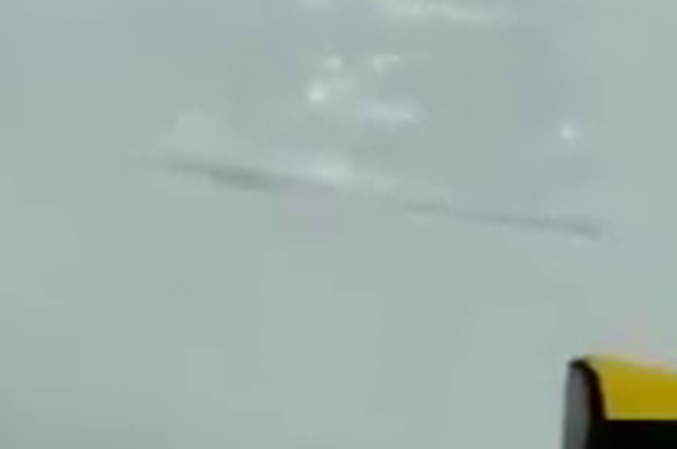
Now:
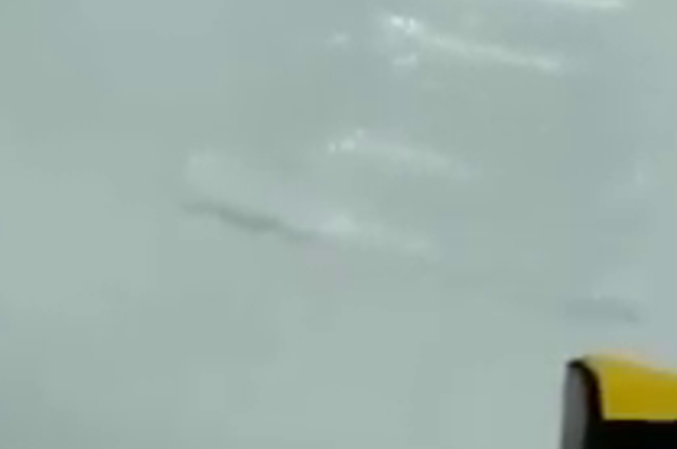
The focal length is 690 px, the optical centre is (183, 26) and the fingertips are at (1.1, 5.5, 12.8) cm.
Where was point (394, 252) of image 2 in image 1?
[361, 202]
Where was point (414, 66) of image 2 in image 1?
[361, 29]
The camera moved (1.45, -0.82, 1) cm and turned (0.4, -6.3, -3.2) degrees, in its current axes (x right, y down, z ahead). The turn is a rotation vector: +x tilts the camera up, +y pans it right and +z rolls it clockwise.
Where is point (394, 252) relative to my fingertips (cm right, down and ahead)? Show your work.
Match in image 1: (361, 202)
Lens distortion: too large to triangulate
Estimated depth ≈ 21.8 cm
Right of the camera ≈ 7.2 cm
Down from the camera ≈ 7.7 cm
From the fingertips = (right, down, depth) - fingertips = (7.2, 7.7, 21.8) - (1.1, 5.5, 12.8) = (6.1, 2.2, 9.0) cm
Would closing now pinch that exact spot? no
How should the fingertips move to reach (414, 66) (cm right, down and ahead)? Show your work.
Match in image 1: (361, 29)
Lens distortion: too large to triangulate
Estimated depth ≈ 30.5 cm
Right of the camera ≈ 10.7 cm
Down from the camera ≈ 1.9 cm
From the fingertips = (right, down, depth) - fingertips = (10.7, 1.9, 30.5) - (1.1, 5.5, 12.8) = (9.6, -3.6, 17.7) cm
Would closing now pinch that exact spot? no
